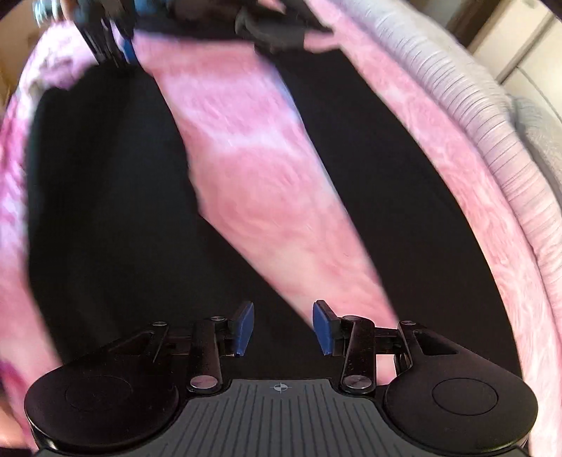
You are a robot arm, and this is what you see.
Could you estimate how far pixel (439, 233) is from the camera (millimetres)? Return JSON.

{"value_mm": 266}

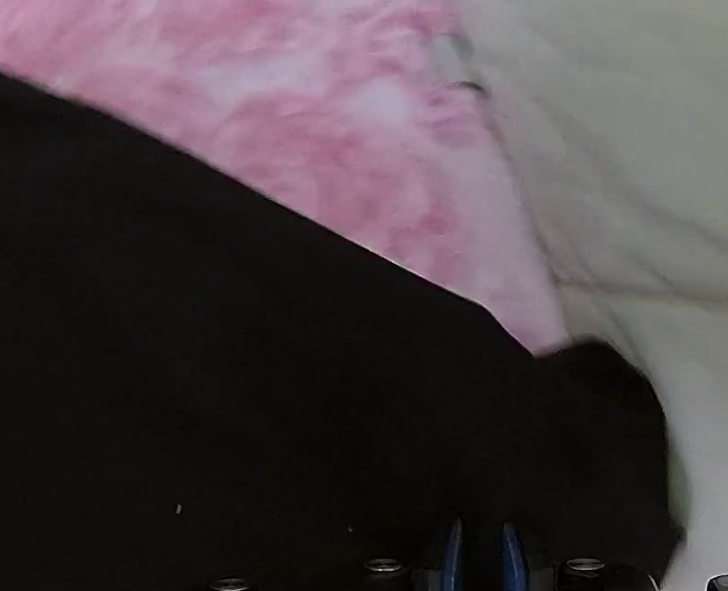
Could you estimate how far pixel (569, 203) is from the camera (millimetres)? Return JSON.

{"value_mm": 201}

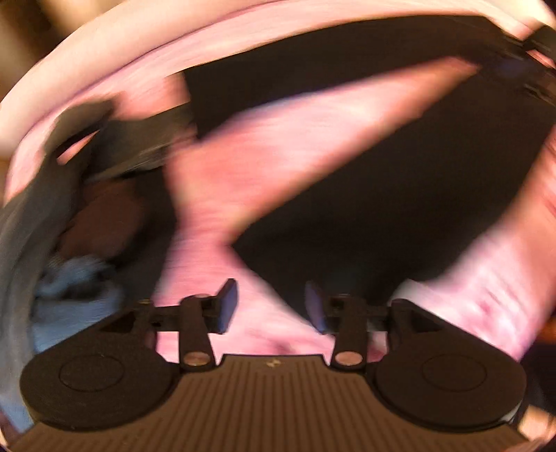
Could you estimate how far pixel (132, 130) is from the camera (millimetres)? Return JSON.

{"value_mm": 306}

